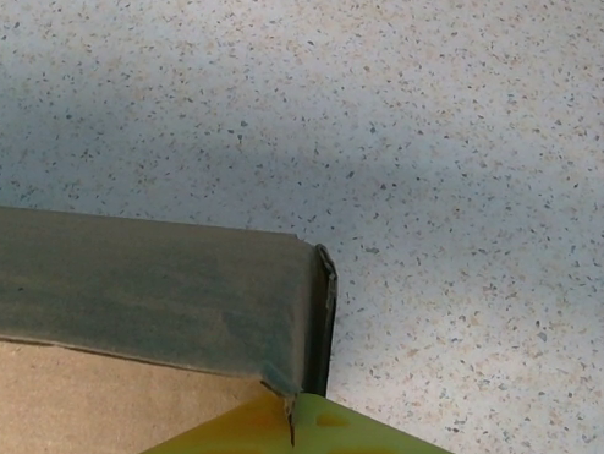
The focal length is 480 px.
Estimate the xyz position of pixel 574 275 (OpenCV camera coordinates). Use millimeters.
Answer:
(151, 27, 267)

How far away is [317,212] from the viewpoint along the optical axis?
27.7cm

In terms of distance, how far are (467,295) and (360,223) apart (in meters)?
0.071

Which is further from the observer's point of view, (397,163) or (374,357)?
(397,163)

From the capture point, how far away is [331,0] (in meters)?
0.316

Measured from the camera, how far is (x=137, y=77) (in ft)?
0.989

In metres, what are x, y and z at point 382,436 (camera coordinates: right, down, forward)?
(0.012, 0.032, 0.072)

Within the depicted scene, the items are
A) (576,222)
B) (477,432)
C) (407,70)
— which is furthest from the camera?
(407,70)

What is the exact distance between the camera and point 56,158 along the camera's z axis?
28.7cm

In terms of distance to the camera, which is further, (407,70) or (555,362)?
(407,70)

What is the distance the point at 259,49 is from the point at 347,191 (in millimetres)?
110

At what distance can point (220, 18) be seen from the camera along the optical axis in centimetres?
31.3

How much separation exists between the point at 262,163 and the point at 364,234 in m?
0.074

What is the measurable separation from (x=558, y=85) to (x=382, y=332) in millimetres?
188

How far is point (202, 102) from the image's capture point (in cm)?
29.6

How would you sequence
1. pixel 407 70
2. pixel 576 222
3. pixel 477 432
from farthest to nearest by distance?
pixel 407 70 → pixel 576 222 → pixel 477 432

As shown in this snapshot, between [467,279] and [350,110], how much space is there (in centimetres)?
12.1

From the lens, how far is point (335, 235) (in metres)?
0.274

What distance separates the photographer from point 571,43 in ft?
1.008

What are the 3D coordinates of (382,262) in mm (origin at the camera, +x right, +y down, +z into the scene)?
(45, 20, 269)

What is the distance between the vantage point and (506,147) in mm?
288

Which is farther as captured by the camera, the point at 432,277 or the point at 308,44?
the point at 308,44

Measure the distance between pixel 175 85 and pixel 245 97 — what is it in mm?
45
